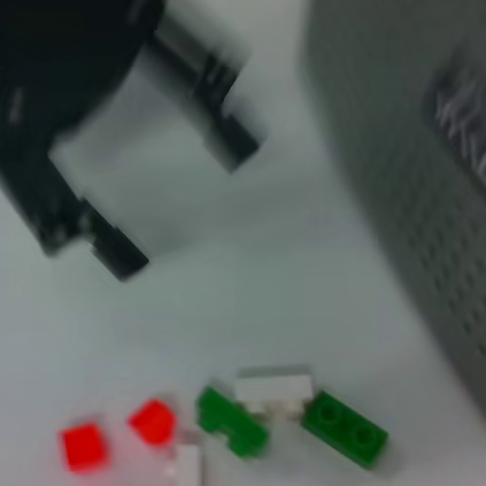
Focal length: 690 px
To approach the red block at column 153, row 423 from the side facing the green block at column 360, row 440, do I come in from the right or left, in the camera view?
right
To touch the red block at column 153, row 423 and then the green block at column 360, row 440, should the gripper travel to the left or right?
right
